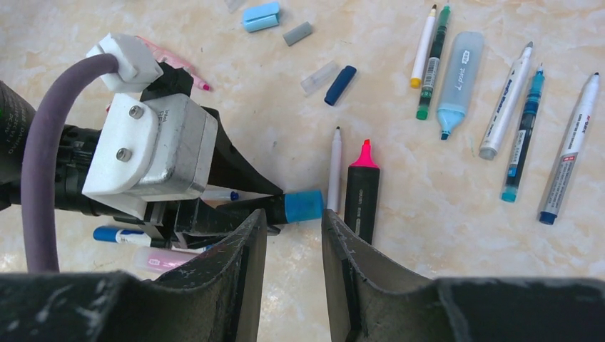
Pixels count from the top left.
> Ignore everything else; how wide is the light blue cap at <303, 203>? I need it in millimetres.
34 millimetres
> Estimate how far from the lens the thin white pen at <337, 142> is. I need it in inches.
The thin white pen at <337, 142> sits about 11.5 inches away.
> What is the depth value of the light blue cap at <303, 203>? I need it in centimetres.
27.4 centimetres from the camera.
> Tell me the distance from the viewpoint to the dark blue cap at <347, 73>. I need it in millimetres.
Somewhere near 298 millimetres.
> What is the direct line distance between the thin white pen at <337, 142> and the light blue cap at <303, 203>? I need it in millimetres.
Roughly 66 millimetres.
